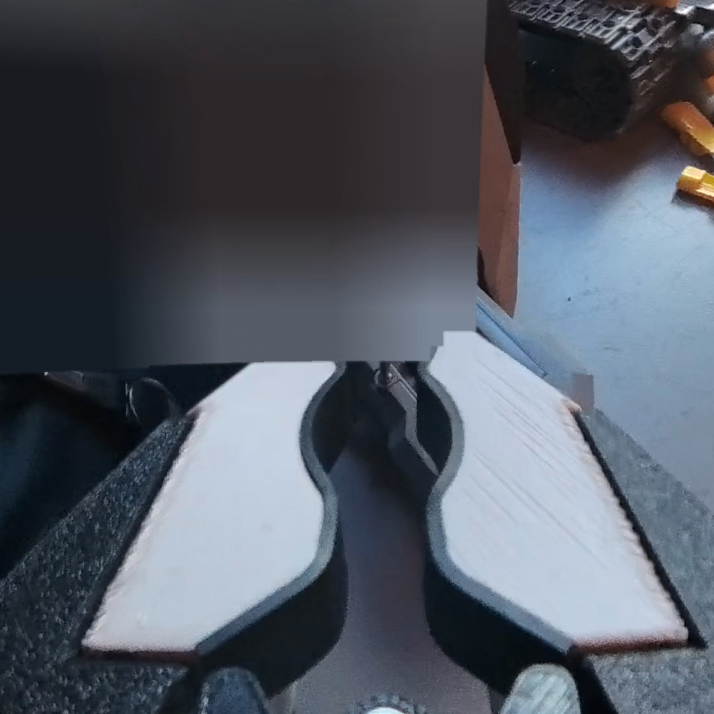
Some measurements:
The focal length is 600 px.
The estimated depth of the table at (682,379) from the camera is 21 centimeters.
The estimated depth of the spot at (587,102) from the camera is 27 centimeters.
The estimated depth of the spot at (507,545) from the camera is 7 centimeters.
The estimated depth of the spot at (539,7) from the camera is 26 centimeters.
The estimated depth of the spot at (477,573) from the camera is 7 centimeters.
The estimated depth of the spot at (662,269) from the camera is 24 centimeters.
